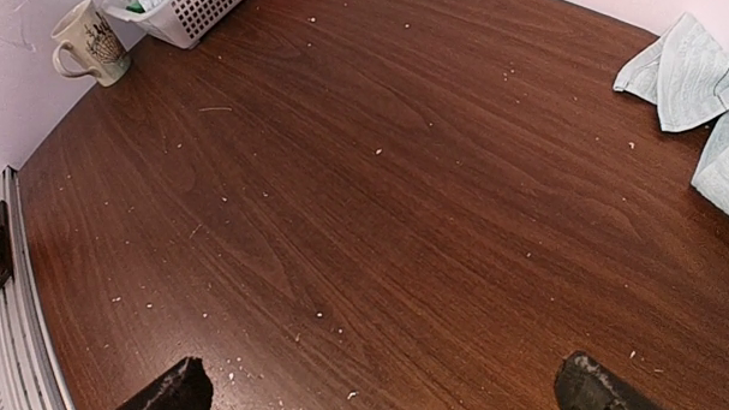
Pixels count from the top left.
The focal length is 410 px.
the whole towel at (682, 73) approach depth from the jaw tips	9.4in.
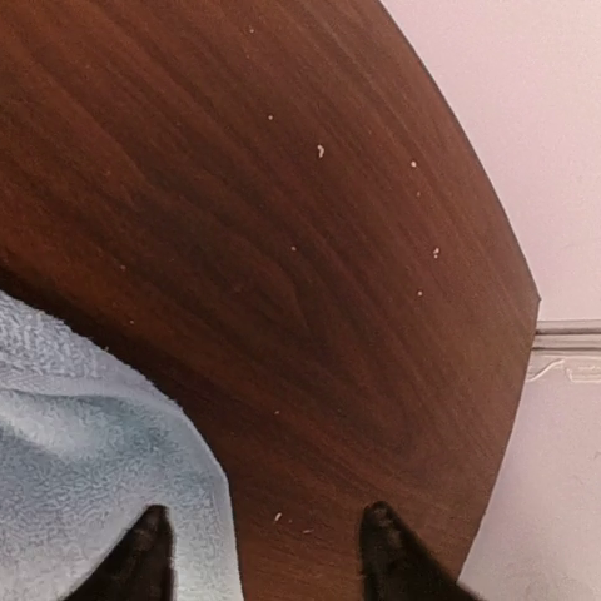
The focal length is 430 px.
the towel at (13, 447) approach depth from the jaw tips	0.7in.
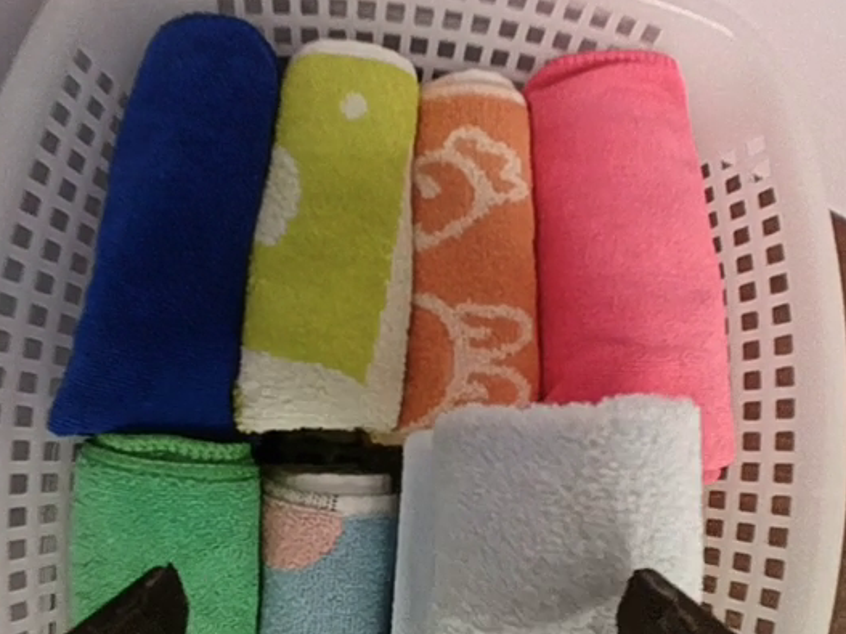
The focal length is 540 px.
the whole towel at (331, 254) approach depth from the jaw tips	3.5in.
